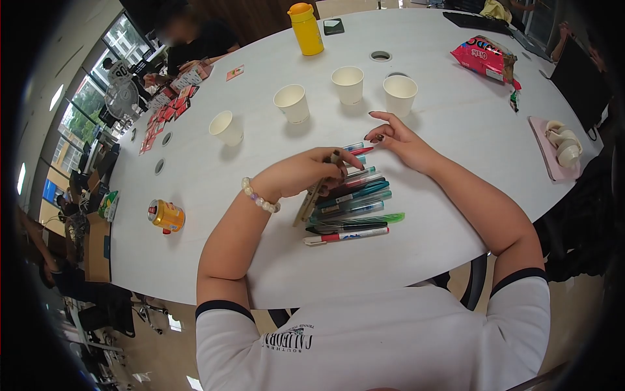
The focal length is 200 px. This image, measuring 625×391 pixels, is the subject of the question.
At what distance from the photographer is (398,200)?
32.7 cm

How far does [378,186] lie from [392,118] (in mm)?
120

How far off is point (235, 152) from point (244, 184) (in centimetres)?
22.9

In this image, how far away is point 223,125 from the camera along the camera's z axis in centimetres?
39.7

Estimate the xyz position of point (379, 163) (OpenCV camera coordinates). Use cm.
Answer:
(10.5, -3.2, 36.1)

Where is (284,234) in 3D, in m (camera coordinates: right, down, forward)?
(-0.067, 0.096, 0.345)

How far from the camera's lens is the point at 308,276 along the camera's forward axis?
11.85 inches

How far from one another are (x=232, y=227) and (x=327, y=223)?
15.6 centimetres

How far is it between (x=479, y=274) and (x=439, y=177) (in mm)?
326

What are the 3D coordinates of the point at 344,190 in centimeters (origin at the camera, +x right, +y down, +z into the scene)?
(3.8, 1.6, 34.8)

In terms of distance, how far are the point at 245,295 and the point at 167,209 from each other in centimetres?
26.1

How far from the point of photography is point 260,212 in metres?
0.281

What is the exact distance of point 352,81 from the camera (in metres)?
0.389

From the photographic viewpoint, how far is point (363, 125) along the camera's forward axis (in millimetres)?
410

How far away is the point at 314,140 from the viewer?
0.414m

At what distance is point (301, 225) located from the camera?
344 millimetres

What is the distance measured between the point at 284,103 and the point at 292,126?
2.34 inches

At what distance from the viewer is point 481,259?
354 mm
